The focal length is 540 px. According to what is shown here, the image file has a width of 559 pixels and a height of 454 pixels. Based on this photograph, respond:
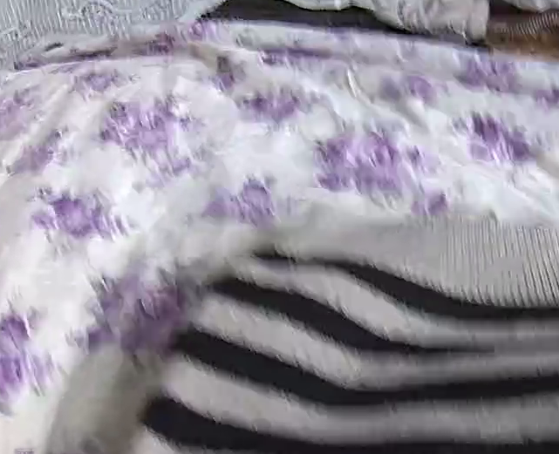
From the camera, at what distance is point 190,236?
291 millimetres

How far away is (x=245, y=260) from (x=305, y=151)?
142mm

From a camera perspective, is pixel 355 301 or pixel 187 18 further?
pixel 187 18

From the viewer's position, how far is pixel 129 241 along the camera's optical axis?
29.0 cm

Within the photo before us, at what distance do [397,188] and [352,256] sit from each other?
0.339 feet

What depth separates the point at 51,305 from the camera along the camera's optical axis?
24.5 centimetres

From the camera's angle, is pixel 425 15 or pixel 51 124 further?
pixel 425 15

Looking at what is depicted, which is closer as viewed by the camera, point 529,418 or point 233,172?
point 529,418

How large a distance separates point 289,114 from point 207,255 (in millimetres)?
138

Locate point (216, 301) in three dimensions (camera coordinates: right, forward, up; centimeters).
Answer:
(-2.4, 19.9, -2.7)

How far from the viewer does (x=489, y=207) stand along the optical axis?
0.991ft

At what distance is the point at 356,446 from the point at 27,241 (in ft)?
0.69

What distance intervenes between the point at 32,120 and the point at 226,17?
24.9 cm

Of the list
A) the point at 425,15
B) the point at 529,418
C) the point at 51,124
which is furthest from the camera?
the point at 425,15

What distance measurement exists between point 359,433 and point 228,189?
0.617ft

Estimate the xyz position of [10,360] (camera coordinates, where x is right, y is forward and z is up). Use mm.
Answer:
(-124, 214, -50)

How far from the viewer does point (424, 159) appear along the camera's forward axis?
13.06 inches

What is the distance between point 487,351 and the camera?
0.633 ft

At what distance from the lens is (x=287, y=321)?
19.5 cm

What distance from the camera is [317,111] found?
14.50 inches

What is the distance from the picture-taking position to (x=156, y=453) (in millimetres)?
155

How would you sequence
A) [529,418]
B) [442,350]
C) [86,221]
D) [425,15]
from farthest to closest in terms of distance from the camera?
[425,15] > [86,221] > [442,350] > [529,418]

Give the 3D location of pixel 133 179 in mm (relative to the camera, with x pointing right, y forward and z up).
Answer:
(-92, 329, 32)
